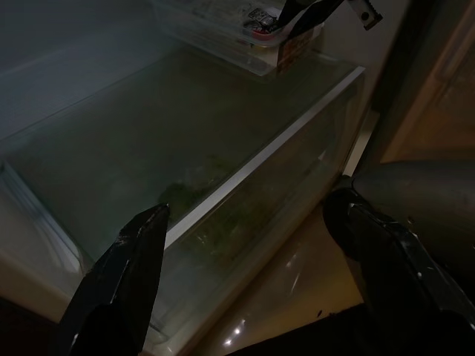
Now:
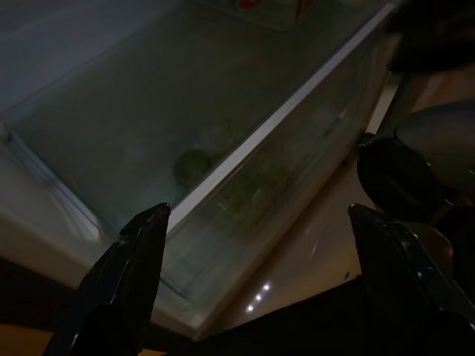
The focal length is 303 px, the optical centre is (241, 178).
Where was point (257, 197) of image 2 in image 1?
[235, 233]
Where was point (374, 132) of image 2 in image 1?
[350, 174]
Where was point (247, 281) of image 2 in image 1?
[222, 315]
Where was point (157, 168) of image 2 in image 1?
[141, 203]
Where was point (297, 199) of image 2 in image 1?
[274, 235]
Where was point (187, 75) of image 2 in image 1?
[176, 116]
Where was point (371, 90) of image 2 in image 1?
[346, 137]
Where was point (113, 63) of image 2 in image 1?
[107, 101]
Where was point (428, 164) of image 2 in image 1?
[384, 214]
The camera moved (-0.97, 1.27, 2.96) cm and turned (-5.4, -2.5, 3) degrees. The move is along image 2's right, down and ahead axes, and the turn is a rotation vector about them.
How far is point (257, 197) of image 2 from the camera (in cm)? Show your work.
In image 1: (235, 233)
Lens distortion: small
With the camera's turn undone = (235, 233) rotated by (5.4, 2.5, -3) degrees = (250, 204)
Disparity in x = 250 - 257 = -7 px, too small to triangulate
Estimated depth ≈ 47.5 cm
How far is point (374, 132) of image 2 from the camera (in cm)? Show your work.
In image 1: (350, 174)
Lens distortion: small
With the camera's turn undone = (350, 174) rotated by (5.4, 2.5, -3) degrees = (365, 139)
Disparity in x = 365 - 374 = -9 px, too small to triangulate
Estimated depth ≈ 65.6 cm
